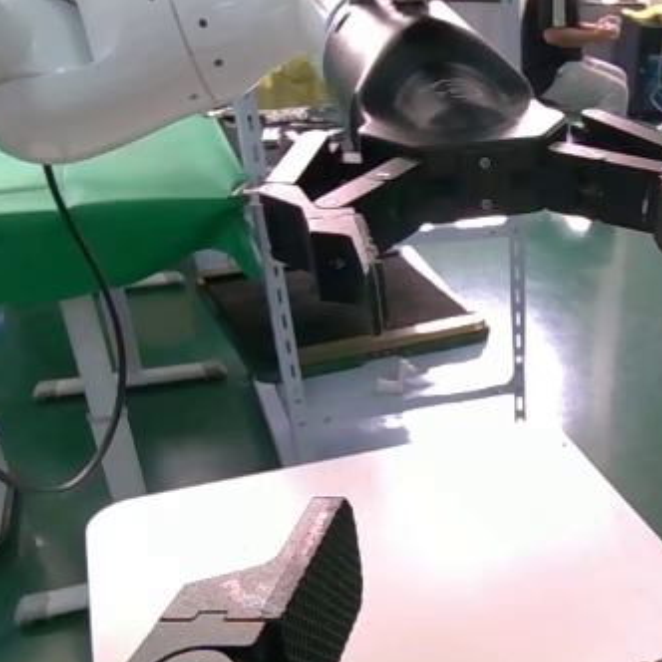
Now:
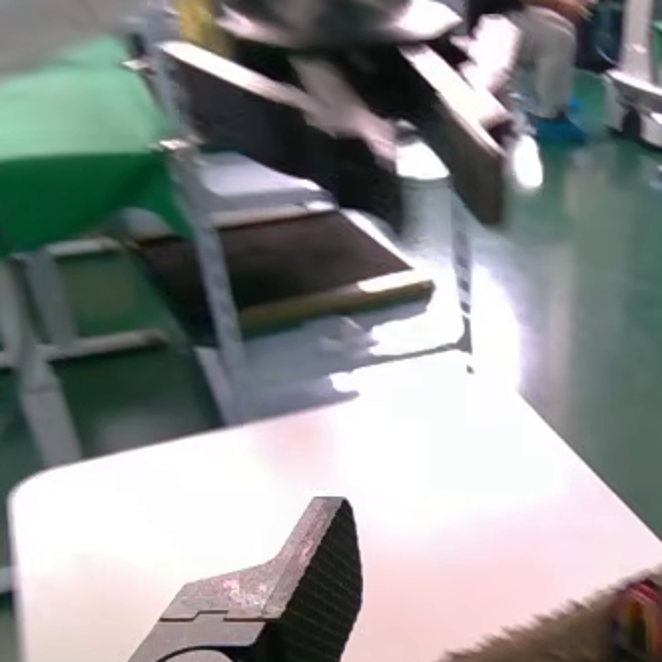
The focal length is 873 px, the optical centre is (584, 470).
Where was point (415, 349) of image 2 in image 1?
[468, 390]
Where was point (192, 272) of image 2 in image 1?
[260, 311]
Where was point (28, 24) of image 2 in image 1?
[154, 102]
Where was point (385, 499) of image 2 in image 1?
[433, 538]
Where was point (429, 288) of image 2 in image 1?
[483, 331]
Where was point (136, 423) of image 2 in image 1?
[196, 452]
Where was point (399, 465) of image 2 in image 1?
[457, 509]
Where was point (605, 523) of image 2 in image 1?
[651, 569]
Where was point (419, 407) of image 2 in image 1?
[477, 452]
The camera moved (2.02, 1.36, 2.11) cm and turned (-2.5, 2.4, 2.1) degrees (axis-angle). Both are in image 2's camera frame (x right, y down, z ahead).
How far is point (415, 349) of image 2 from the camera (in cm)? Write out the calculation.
Match in image 1: (468, 390)
Lens distortion: small
Without the rotation = (468, 390) rotated by (2.5, -2.4, -2.1) degrees = (426, 356)
Parallax in x = 426 - 415 = 11 px
Pixels from centre = 426 - 584 = -158 px
Depth = (focal length * move right - pixels from centre * move ahead) / parallax = (873 * 2.02 - (-158) * 2.11) / 11 = (1763.46 - (-333.38)) / 11 = 2096.84 / 11 = 190.6 cm
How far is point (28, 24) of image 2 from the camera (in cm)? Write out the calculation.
Match in image 1: (154, 102)
Lens distortion: too large to triangulate
Estimated depth ~ 48.1 cm
